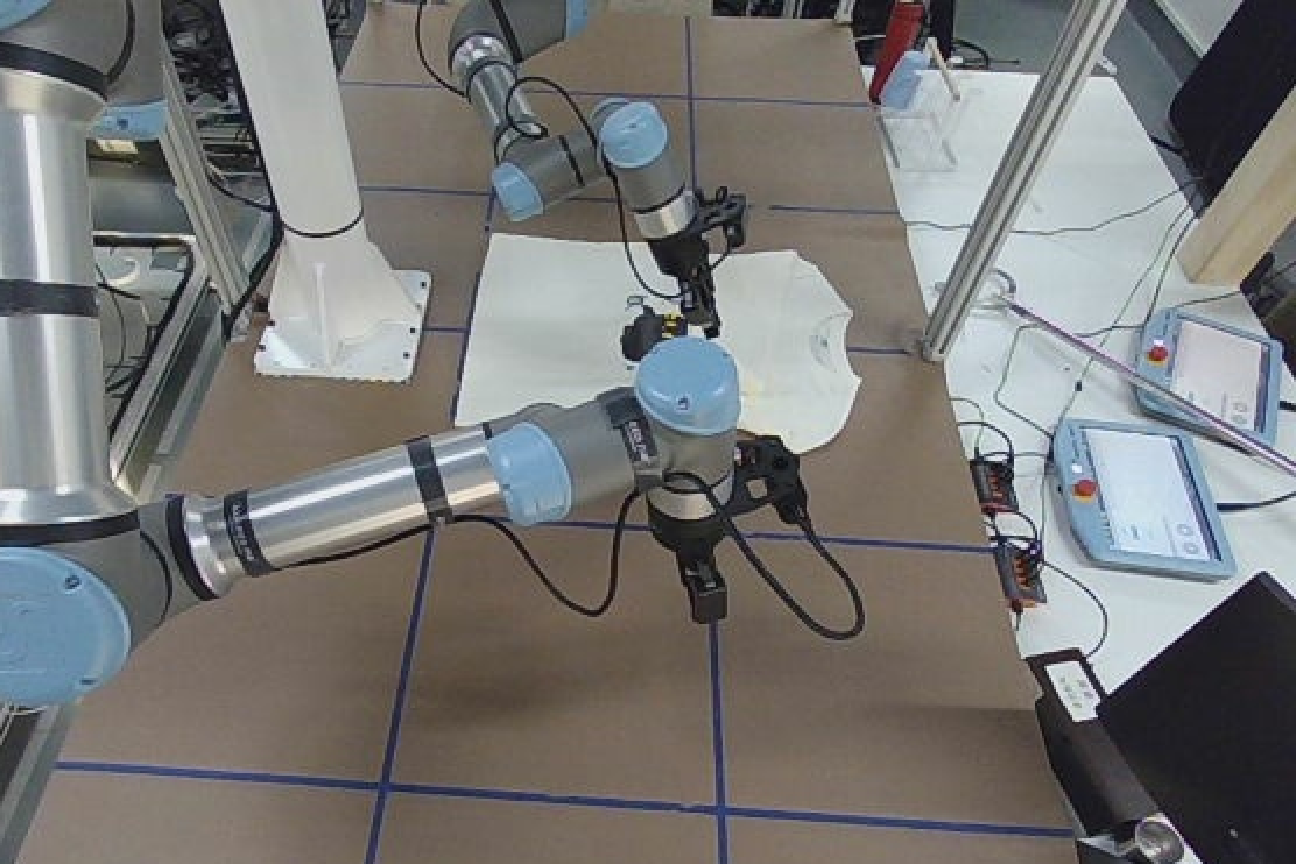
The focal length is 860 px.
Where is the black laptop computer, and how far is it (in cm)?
(1206, 732), 87.4 cm
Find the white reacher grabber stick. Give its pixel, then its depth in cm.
(1001, 289), 170.8 cm
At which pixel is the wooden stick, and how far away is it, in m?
(931, 43), 1.922 m
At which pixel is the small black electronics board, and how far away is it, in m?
(994, 478), 1.375 m
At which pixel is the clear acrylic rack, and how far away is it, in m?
(919, 110), 1.914 m
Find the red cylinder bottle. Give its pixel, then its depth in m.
(900, 38), 1.978 m
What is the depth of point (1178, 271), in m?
1.728
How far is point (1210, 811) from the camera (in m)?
0.898
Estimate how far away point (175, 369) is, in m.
2.527
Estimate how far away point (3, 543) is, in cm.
56.0
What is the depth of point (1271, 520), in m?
1.382
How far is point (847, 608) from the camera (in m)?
1.168
